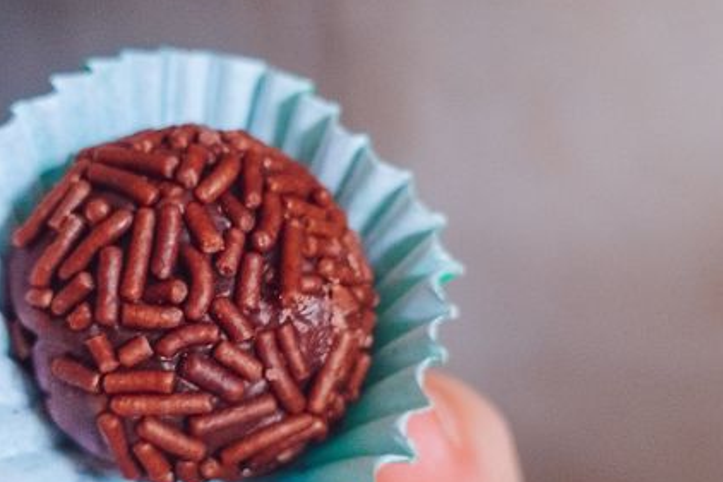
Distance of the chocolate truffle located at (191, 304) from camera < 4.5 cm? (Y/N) N
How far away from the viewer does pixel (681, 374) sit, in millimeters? 151 mm
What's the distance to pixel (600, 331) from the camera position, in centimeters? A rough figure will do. 16 cm
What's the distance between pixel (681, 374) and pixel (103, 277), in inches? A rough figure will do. 3 in
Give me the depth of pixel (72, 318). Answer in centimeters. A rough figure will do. 11 cm
